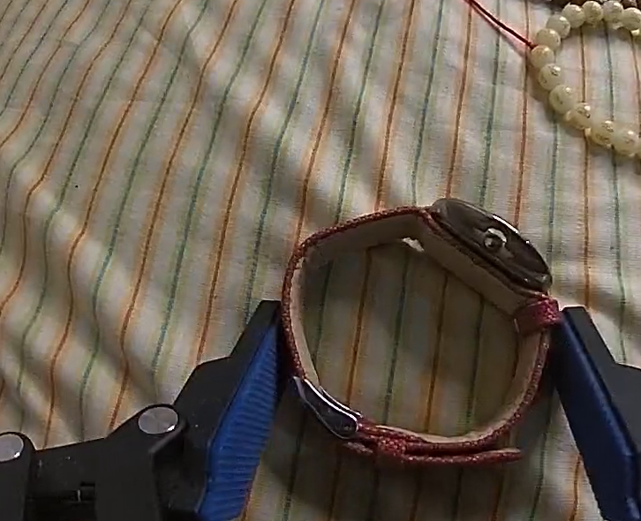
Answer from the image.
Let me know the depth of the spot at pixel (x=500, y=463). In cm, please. 11.2
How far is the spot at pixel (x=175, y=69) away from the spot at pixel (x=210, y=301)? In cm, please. 6.8
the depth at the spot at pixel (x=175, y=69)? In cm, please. 14.7
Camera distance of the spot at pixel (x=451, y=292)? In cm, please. 12.5
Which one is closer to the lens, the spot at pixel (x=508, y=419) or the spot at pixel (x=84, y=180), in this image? spot at pixel (x=508, y=419)
